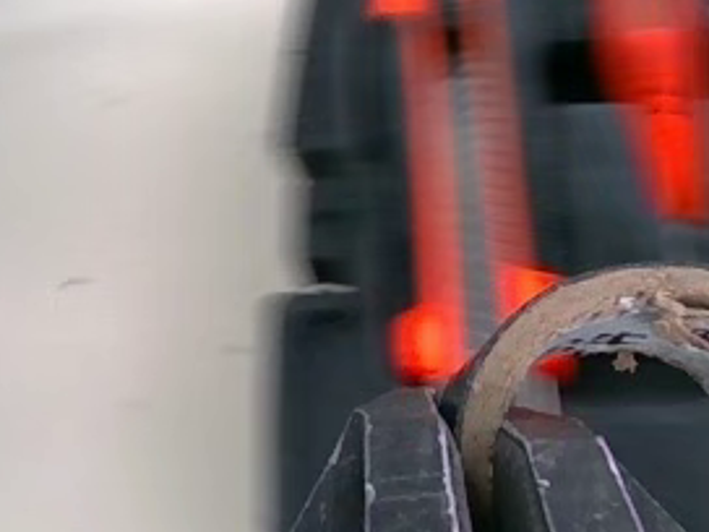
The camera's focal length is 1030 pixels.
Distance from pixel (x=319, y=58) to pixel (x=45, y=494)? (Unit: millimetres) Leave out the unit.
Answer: 106
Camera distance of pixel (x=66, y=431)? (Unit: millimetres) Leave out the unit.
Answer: 209
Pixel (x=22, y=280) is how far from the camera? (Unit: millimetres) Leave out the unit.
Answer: 235
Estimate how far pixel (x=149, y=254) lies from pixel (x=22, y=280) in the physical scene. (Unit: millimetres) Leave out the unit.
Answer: 29
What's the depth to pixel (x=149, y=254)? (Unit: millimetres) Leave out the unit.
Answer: 235
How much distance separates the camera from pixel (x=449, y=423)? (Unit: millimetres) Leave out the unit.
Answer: 84
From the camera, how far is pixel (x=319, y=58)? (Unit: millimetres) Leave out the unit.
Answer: 225
